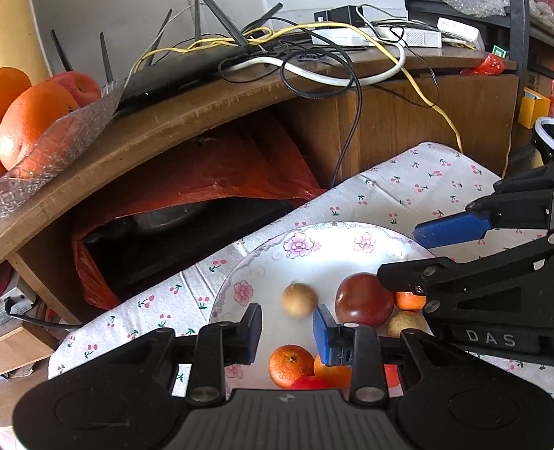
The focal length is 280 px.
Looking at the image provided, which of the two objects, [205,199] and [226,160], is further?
[226,160]

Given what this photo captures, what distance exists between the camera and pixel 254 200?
0.359 m

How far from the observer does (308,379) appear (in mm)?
134

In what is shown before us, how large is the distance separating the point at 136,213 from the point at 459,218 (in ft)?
0.966

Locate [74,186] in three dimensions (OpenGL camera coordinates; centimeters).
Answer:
(-15.7, 3.3, -17.6)

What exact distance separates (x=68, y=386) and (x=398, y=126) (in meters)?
0.373

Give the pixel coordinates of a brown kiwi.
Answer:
(405,323)

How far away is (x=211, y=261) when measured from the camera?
10.17 inches

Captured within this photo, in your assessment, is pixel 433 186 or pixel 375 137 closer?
pixel 433 186

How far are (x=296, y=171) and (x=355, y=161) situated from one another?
0.330 feet

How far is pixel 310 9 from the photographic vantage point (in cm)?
45.7

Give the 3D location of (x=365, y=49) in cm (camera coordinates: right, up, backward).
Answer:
(12.9, 26.6, -34.7)

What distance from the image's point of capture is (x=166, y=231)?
0.339 metres

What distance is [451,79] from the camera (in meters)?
0.296

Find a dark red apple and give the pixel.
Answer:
(363, 299)

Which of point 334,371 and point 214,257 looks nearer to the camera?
point 334,371

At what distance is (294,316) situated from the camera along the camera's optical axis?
200 mm

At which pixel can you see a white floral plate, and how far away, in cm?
(318, 258), 23.1 cm

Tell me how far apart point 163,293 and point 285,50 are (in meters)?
0.289

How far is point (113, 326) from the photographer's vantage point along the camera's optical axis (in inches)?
8.55
